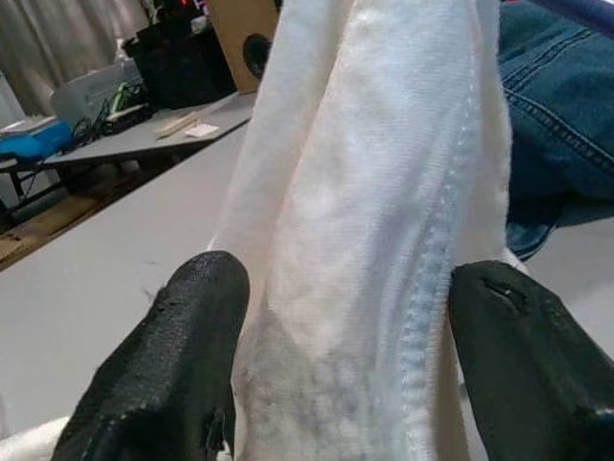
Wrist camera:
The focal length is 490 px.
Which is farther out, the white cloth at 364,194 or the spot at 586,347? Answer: white cloth at 364,194
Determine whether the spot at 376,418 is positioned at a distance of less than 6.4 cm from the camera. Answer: no
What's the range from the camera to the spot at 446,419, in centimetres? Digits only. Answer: 9.4
